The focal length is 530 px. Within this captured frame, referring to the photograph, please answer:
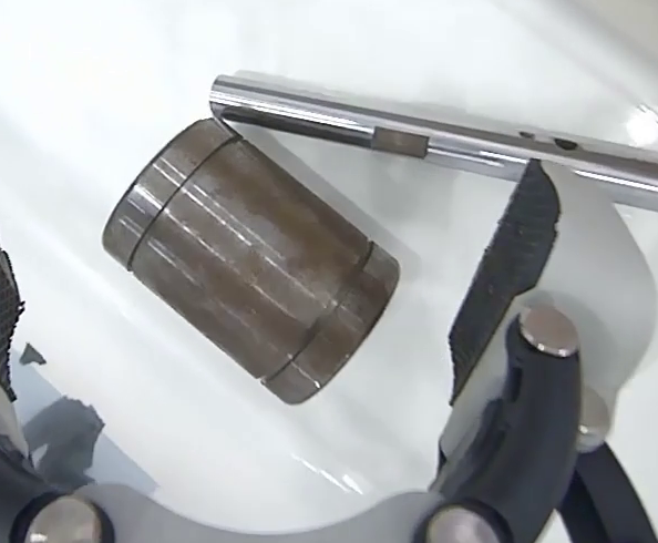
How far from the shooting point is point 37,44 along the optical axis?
17.8 cm

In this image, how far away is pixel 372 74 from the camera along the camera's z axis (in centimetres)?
15.9

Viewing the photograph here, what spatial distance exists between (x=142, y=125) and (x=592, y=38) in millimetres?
148

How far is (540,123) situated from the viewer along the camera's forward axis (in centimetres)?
15.6

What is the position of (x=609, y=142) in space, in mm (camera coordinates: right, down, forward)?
(81, -37, 155)

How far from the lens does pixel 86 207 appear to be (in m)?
0.201

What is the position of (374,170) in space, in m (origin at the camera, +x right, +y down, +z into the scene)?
(0.014, -0.033, 0.174)

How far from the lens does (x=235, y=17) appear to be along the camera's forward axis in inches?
6.30

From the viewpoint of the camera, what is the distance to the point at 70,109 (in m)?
0.186

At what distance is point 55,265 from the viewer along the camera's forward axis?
21.2 centimetres

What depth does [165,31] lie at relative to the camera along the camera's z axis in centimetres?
16.7

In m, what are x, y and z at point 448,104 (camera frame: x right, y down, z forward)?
(0.035, -0.050, 0.158)

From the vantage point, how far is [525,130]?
0.514 feet
